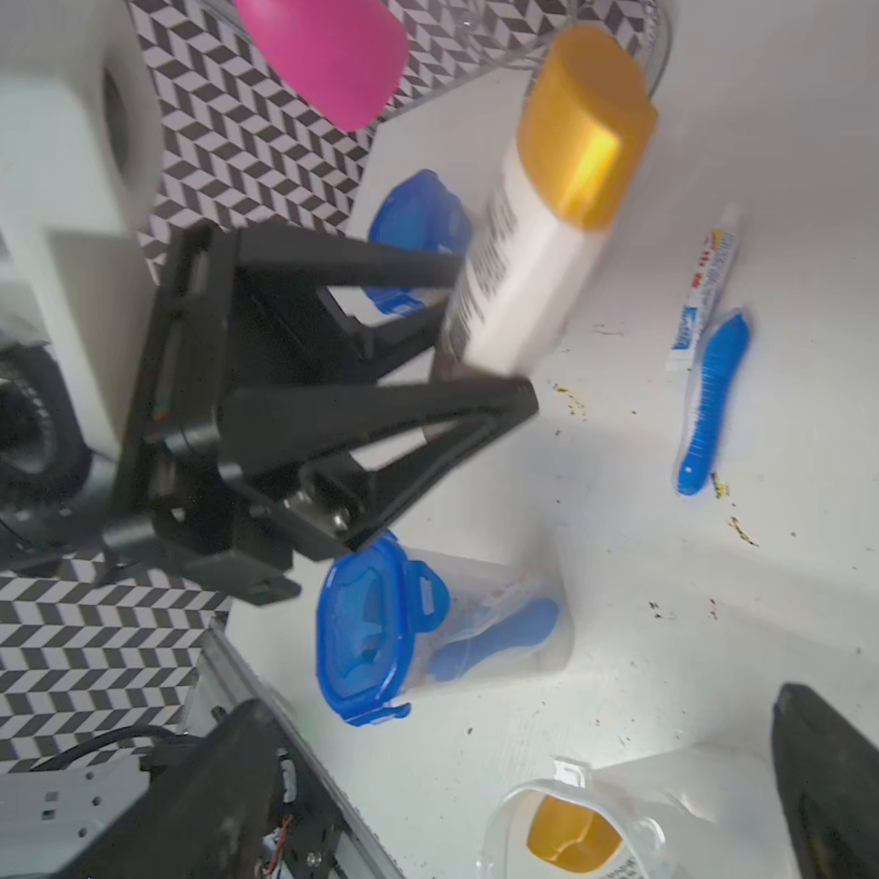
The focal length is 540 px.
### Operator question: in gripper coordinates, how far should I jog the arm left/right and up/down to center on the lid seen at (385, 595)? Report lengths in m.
Left 0.054 metres, then down 0.107 metres

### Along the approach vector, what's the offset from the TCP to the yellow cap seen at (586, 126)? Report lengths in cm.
~4.8 centimetres

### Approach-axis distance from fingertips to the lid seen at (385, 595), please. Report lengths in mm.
~140 millimetres

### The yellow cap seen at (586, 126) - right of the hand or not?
Yep

